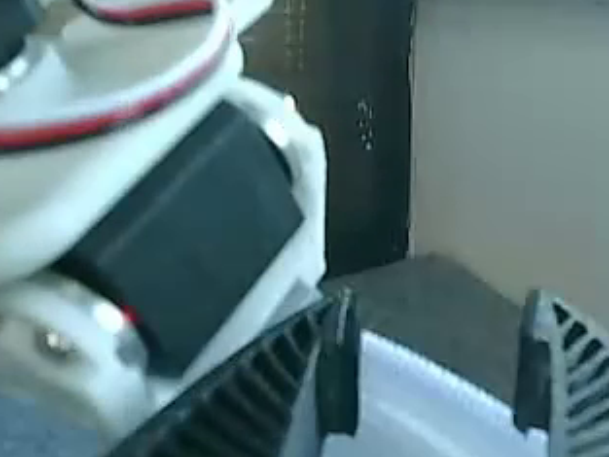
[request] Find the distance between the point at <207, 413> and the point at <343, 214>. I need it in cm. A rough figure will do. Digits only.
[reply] 66
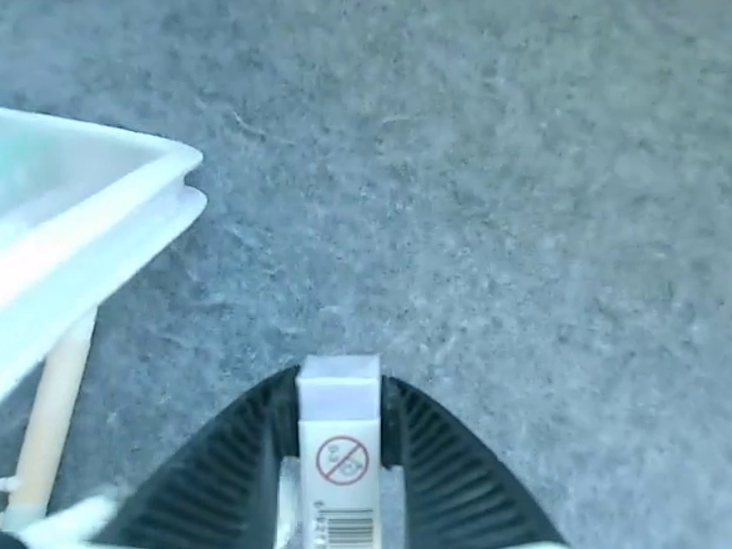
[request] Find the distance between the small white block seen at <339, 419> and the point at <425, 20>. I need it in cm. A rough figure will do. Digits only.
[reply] 16
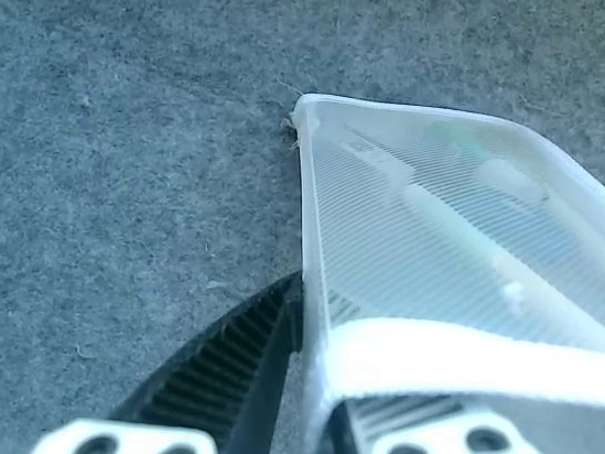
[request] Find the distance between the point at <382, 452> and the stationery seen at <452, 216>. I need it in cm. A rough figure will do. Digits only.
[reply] 16
